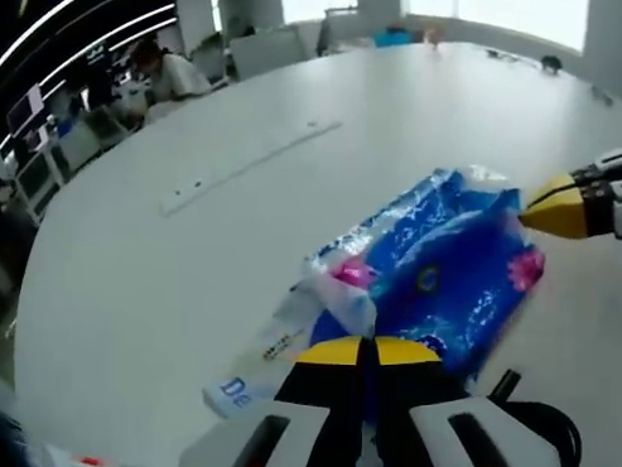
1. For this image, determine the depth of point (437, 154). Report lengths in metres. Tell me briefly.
The range from the camera to point (437, 154) is 0.295 metres.
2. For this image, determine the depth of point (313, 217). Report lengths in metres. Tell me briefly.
The range from the camera to point (313, 217) is 0.256 metres.
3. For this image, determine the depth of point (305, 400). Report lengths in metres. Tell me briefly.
The range from the camera to point (305, 400) is 0.067 metres.
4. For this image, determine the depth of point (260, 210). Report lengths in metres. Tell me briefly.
The range from the camera to point (260, 210) is 0.279 metres.
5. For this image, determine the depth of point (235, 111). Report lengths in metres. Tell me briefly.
The range from the camera to point (235, 111) is 0.542 metres.
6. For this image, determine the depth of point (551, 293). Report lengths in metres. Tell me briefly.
The range from the camera to point (551, 293) is 0.144 metres.
